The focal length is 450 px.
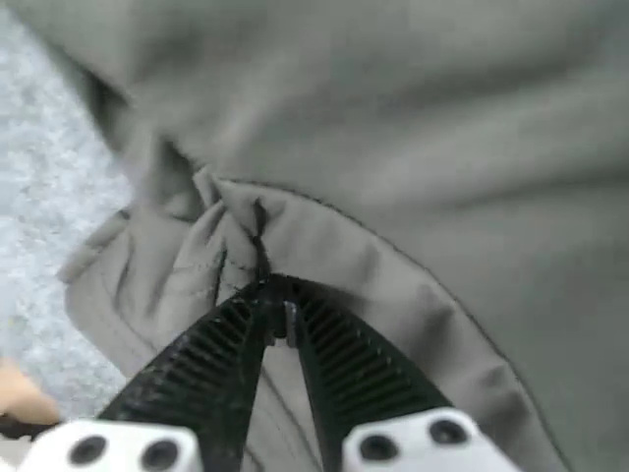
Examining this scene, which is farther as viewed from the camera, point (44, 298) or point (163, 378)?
point (44, 298)

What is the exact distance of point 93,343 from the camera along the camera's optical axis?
0.463ft

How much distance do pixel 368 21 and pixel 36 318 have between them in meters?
0.130

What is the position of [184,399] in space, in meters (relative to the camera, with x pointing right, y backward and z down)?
(-0.024, -0.086, 0.032)

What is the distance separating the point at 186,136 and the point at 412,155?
5.4 centimetres

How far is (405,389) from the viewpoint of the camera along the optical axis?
0.088 metres

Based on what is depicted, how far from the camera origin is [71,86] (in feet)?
0.344

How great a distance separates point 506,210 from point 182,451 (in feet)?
0.276

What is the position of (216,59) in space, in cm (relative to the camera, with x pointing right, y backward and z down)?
(-2.0, -9.8, -3.7)

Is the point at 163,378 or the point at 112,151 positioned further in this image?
the point at 112,151

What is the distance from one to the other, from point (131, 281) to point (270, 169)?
54 mm

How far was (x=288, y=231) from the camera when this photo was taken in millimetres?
117

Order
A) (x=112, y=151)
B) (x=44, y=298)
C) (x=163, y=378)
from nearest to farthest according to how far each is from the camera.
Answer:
(x=163, y=378) → (x=112, y=151) → (x=44, y=298)

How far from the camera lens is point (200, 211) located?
0.121 metres

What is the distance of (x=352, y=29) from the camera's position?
0.298ft

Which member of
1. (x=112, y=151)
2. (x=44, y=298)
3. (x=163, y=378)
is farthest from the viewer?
(x=44, y=298)

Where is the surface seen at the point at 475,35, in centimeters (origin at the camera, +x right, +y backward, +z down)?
(3.2, -8.8, -3.8)

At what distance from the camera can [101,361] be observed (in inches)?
5.83

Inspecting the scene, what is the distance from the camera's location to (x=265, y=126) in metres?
0.104

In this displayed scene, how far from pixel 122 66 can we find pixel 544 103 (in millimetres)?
91

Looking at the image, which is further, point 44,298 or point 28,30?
point 44,298

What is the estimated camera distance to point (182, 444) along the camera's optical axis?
73 mm

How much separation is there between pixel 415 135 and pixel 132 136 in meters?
0.068
